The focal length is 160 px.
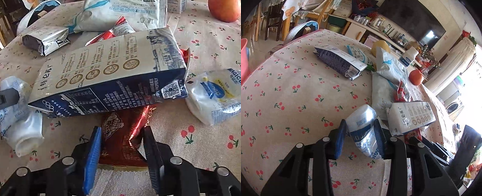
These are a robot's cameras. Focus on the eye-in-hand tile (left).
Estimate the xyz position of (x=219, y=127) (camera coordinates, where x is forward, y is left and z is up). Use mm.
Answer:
(124, -93, -28)

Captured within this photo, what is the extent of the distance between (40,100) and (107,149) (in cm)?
6.6

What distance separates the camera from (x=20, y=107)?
14.0 centimetres

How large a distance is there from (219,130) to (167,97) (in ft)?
0.222

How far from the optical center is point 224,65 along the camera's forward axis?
170mm

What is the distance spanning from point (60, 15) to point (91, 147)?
409mm

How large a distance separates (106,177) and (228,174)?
0.293ft

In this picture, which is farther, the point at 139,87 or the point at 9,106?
the point at 9,106

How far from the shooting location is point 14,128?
0.125m

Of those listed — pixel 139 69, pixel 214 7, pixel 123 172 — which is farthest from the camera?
pixel 214 7

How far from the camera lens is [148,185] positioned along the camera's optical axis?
4.19 inches

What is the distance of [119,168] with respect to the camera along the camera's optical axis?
0.114m

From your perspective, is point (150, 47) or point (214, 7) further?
point (214, 7)

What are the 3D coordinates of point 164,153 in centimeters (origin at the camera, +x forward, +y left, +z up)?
(8.3, -2.5, -3.2)

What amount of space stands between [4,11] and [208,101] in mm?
1916

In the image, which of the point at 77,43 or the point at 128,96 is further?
the point at 77,43

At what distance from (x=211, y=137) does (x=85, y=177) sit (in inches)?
4.33

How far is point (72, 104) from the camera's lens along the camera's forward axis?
11.9 centimetres

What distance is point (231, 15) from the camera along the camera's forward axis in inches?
8.81

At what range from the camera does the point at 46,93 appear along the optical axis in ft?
0.383

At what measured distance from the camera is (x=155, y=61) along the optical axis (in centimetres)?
9.6

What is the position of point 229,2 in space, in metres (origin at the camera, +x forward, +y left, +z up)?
(0.209, -0.212, 0.185)

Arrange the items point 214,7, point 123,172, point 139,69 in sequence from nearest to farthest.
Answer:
point 139,69
point 123,172
point 214,7
